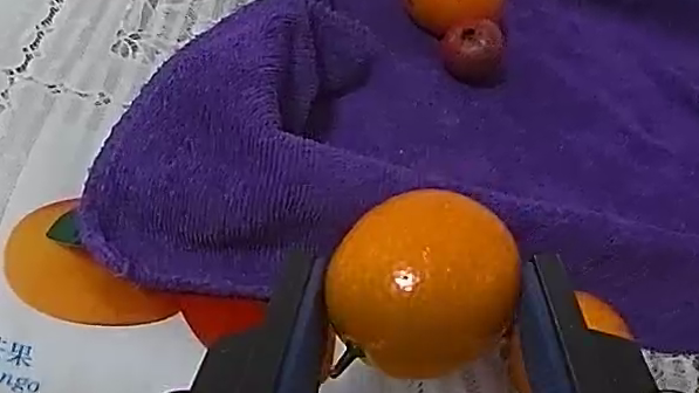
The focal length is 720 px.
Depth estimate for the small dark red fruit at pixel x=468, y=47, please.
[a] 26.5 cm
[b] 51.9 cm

a

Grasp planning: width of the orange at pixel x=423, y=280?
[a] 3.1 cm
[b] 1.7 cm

a

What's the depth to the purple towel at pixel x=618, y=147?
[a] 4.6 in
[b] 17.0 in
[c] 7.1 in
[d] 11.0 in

d

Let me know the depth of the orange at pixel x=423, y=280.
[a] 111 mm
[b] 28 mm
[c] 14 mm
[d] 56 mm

a

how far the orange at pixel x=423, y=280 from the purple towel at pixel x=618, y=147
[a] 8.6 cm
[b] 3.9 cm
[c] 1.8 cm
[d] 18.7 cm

d

